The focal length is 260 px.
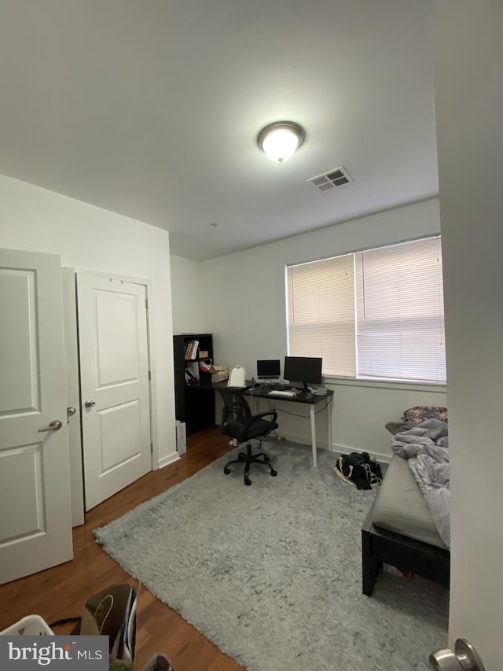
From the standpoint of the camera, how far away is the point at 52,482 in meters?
1.78

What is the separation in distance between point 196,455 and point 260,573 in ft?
5.87

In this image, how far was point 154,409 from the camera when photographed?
115 inches

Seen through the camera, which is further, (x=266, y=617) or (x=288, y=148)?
(x=288, y=148)

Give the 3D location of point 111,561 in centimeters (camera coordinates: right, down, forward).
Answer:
(-93, 150, 174)

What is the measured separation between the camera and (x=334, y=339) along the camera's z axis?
326 centimetres

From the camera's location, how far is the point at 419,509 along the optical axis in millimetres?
1383

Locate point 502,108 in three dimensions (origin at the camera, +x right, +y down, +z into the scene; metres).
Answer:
(0.38, -0.35, 0.40)

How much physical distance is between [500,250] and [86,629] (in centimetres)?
129

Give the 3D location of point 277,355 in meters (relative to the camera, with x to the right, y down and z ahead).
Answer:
(0.36, 0.28, 3.68)

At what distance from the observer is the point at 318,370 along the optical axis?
318 centimetres

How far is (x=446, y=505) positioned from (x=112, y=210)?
3355 millimetres

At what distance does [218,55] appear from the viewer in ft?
3.82

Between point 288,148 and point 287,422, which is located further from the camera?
point 287,422

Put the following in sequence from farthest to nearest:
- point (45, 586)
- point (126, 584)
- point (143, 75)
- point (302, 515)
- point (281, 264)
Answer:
point (281, 264) → point (302, 515) → point (45, 586) → point (143, 75) → point (126, 584)

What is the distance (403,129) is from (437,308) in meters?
1.70

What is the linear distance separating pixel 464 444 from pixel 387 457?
2.88m

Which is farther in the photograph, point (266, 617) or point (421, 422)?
point (421, 422)

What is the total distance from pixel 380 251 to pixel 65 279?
10.2ft

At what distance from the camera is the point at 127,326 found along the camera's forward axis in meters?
2.68

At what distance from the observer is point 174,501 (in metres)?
2.31

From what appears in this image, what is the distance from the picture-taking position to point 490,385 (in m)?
0.44

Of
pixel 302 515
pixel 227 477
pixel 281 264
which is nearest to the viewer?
pixel 302 515
